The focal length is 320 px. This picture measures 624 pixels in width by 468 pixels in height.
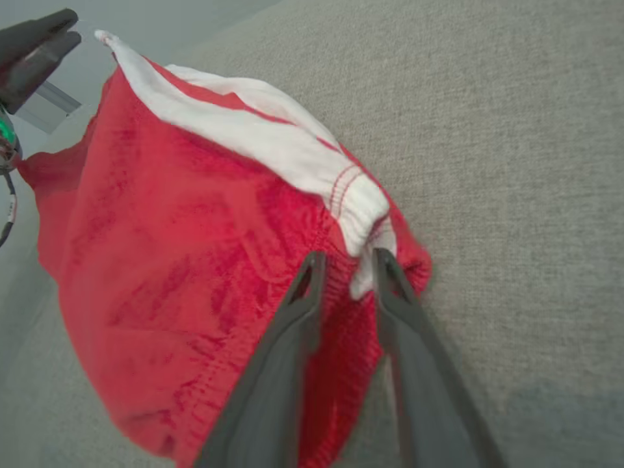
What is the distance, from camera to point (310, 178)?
4.50 inches

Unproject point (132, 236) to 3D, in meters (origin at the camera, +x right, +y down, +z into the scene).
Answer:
(-0.089, 0.001, 0.165)

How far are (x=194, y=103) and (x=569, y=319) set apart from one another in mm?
180

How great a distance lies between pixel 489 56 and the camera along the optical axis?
12.9 centimetres

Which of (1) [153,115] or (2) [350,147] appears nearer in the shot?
(2) [350,147]

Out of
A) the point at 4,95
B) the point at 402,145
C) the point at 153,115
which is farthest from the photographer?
the point at 4,95

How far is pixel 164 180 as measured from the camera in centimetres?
16.6

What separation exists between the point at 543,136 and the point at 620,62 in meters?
0.040

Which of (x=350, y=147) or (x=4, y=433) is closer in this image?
(x=350, y=147)

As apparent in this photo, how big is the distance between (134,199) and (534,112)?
0.186 m

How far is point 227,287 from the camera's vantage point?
0.134 metres

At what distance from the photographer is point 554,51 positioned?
0.115 m

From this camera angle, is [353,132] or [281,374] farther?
[353,132]

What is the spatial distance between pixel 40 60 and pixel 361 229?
303mm

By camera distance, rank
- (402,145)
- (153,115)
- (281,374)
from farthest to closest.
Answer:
1. (153,115)
2. (402,145)
3. (281,374)

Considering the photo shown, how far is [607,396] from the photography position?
72 millimetres

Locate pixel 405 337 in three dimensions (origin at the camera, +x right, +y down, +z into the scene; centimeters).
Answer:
(2.0, 2.3, 6.9)

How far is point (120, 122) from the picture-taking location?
18.2 centimetres

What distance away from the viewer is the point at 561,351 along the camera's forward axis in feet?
0.264

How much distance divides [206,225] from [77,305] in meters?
0.081

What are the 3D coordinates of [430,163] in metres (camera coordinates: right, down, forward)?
(0.046, -0.027, 0.121)

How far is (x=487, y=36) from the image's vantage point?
0.134 metres

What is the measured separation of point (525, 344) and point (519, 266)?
0.075 ft
